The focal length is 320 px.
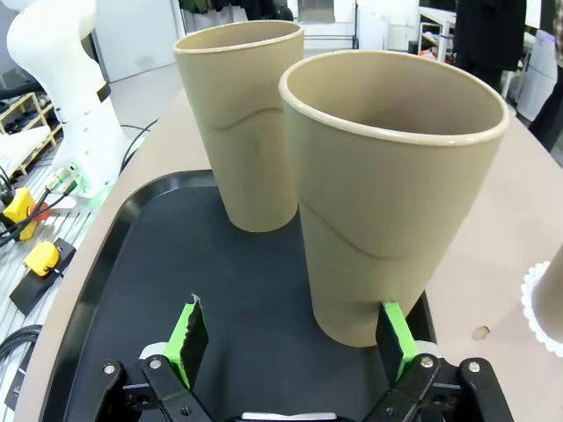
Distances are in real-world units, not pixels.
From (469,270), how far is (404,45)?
13.430 feet

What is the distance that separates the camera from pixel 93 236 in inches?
11.19

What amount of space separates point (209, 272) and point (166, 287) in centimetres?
3.7

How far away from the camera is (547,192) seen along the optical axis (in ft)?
0.933

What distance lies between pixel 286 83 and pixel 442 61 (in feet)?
9.146

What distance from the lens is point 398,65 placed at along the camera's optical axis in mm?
130

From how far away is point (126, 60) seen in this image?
128.38 inches

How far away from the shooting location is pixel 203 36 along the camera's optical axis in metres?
0.198

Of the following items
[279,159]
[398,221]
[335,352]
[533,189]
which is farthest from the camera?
[533,189]

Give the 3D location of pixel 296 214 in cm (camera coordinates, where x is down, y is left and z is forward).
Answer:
(-0.8, -1.1, 28.0)

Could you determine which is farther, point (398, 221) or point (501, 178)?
point (501, 178)

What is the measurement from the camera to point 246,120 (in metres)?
0.184

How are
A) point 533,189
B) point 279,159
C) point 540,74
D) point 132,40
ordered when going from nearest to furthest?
point 279,159 → point 533,189 → point 540,74 → point 132,40

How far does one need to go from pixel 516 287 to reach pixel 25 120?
324.0 centimetres

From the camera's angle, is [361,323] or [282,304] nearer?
[361,323]

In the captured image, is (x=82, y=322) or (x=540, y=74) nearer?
(x=82, y=322)

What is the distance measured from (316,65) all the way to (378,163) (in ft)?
0.213

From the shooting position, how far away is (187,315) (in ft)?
0.423

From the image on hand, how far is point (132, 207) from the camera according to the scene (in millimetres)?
296

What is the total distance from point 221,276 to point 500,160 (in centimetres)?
35.4

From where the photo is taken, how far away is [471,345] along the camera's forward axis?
185 mm

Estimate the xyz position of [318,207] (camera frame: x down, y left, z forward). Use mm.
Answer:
(-5, -12, 112)

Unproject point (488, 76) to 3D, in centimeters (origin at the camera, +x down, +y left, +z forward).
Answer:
(-89.3, -125.1, 151.8)
